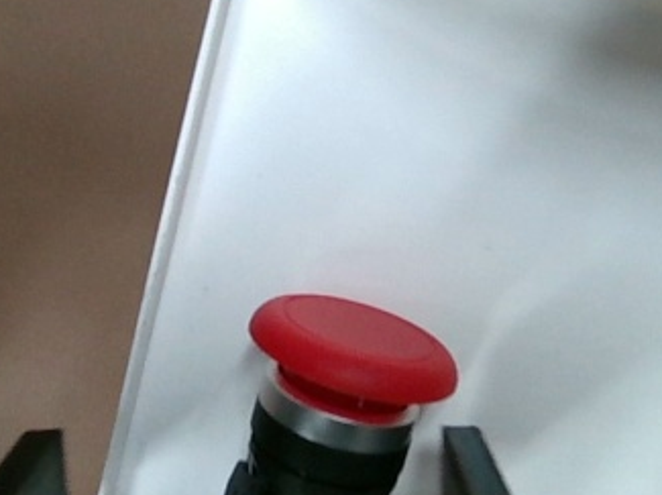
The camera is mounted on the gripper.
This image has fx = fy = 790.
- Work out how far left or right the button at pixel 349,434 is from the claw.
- Approximately 1.9 cm to the right.
